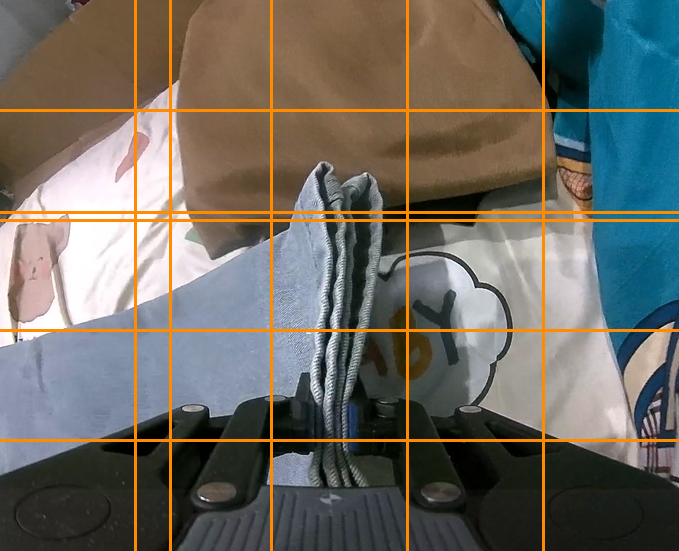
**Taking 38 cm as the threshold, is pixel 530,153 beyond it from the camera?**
no

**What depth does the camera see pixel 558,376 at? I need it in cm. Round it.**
21

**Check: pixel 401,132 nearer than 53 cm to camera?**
yes

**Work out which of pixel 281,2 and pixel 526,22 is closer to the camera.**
pixel 526,22

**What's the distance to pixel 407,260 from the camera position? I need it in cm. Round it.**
27

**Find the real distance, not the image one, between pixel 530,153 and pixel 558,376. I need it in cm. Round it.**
14

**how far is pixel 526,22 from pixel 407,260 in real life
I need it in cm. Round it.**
19

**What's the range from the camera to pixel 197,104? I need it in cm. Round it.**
26

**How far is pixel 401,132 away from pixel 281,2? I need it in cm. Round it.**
18

